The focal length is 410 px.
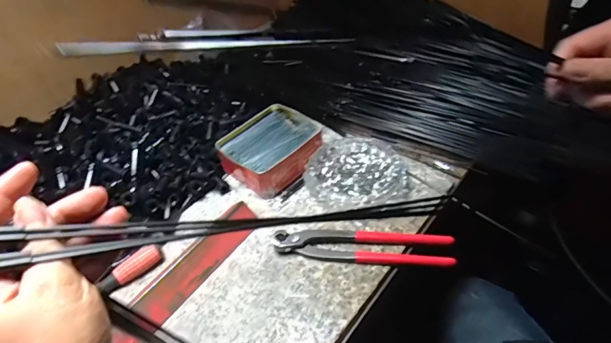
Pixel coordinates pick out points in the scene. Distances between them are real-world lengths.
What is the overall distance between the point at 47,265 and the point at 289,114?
1.452 feet

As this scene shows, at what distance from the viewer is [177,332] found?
42.1 centimetres

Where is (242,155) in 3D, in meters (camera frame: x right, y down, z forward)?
(-0.085, -0.022, 0.559)

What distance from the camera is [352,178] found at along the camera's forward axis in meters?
0.540

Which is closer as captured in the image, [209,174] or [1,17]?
[209,174]

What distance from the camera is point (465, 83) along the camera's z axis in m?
0.653

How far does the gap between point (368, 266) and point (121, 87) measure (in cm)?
52.8

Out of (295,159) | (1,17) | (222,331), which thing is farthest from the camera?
(1,17)

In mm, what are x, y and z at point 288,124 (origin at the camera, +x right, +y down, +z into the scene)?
(-26, -72, 620)

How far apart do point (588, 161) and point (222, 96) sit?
57.2cm

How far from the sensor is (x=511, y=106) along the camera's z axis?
0.611 metres

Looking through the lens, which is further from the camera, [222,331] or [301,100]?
[301,100]

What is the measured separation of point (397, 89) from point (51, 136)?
0.565 m

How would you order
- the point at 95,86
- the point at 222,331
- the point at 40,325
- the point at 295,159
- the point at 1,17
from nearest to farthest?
the point at 40,325 < the point at 222,331 < the point at 295,159 < the point at 1,17 < the point at 95,86

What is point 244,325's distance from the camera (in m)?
0.419

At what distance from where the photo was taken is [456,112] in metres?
0.627

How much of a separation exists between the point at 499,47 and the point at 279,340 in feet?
1.922

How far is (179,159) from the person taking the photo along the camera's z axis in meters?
0.562

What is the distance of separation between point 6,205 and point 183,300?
259 millimetres

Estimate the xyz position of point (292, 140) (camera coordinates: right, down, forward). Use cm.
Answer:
(-1.8, -4.5, 58.3)

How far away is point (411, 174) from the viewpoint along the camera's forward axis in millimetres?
551

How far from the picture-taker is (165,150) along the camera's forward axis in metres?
0.581

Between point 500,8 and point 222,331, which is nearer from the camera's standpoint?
point 222,331
